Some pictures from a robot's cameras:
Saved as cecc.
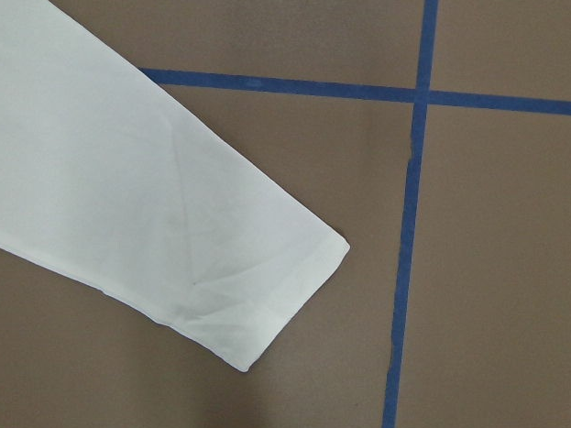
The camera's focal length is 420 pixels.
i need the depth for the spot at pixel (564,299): I'd say 322 mm.
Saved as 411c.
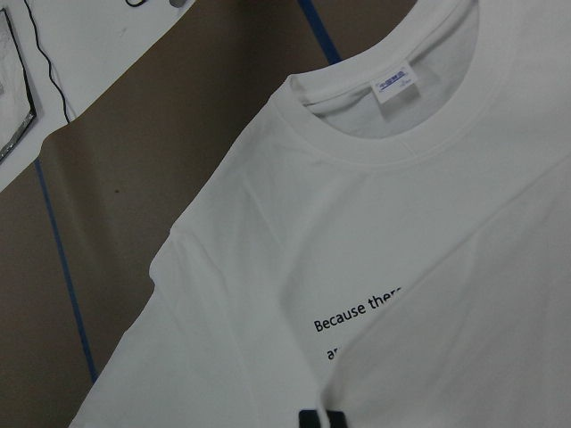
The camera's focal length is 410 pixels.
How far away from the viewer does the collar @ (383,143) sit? That's 311 mm.
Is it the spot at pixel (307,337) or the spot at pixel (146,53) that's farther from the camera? The spot at pixel (146,53) is deeper.
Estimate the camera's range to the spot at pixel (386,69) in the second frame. Depth: 312 mm.
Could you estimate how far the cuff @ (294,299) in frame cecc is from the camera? Depth: 316 mm.
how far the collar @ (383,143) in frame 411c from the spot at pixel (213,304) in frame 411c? Somewhere around 209 mm.
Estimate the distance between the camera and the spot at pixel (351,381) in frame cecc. 325 mm or so.
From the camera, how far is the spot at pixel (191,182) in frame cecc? Roughly 306 mm.
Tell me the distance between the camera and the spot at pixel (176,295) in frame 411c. Close to 406 mm.
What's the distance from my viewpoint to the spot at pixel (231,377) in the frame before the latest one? 324 mm, roughly.
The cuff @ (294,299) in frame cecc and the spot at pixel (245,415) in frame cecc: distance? I'd say 100 mm.
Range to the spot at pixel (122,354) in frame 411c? I'd estimate 439 mm.
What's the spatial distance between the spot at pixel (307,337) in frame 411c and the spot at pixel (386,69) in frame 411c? Estimated: 219 mm.
